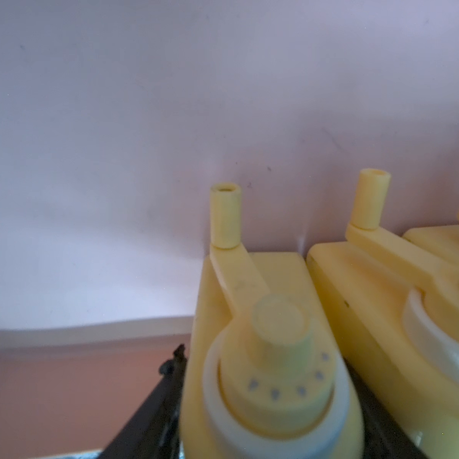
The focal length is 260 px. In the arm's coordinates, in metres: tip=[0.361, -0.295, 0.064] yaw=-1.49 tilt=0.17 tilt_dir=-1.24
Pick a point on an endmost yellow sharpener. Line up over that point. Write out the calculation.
Endmost yellow sharpener: pixel (269, 399)
Going straight down, the gripper lands at: (249, 292)
Offset right in the picture ≈ -0.004 m
Offset up in the picture ≈ 0.035 m, after correcting for the viewing angle (in raw pixels, the point is below the landing spot)
Picture right, in the arm's axes = (cos(yaw), sin(yaw)) = (cos(-1.49), sin(-1.49)) = (0.081, -0.997)
Picture up, in the arm's axes = (-sin(yaw), cos(yaw)) = (0.997, 0.081)
Move = offset right · picture right + offset up · picture up = -0.004 · (0.081, -0.997) + 0.035 · (0.997, 0.081) = (0.035, 0.007) m
Goal = tip + move = (0.361, -0.295) + (0.035, 0.007) = (0.396, -0.288) m
Length of the move = √(0.035² + 0.007²) = 0.036 m
Lined up before moving (within 0.02 m)? 0.036 ≥ 0.02, so no
